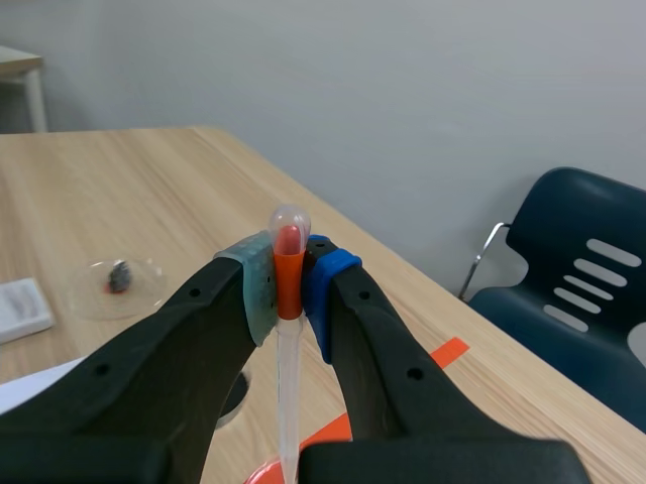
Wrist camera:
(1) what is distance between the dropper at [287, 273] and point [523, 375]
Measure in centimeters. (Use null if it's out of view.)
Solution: around 39.9 centimeters
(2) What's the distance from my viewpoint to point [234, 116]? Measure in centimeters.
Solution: around 104.4 centimeters
